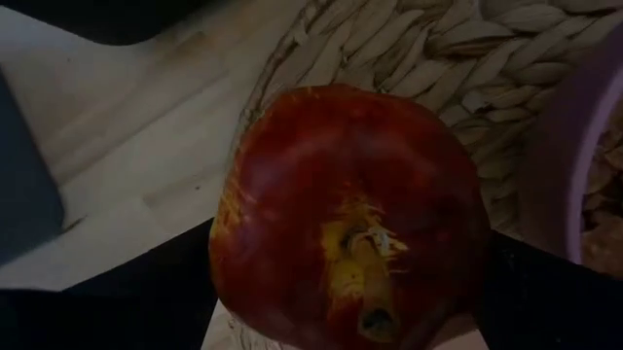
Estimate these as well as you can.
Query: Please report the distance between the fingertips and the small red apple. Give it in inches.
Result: 1.7
